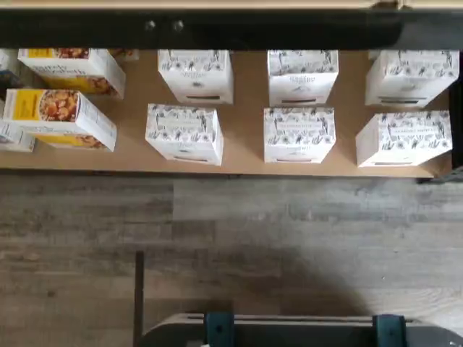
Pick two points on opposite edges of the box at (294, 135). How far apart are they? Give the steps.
True span ~ 12.0 cm
Endpoints: (264, 135), (335, 135)
Span in pixels = 335 - 264 = 71 px
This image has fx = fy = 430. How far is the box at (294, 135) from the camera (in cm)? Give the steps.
Depth = focal length * true span / span in pixels = 430 * 12.0 / 71 = 72.7 cm
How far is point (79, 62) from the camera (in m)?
0.797
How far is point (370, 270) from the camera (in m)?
0.948
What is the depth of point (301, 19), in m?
0.305
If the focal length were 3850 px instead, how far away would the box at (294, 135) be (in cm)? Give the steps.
Depth = focal length * true span / span in pixels = 3850 * 12.0 / 71 = 650.7 cm
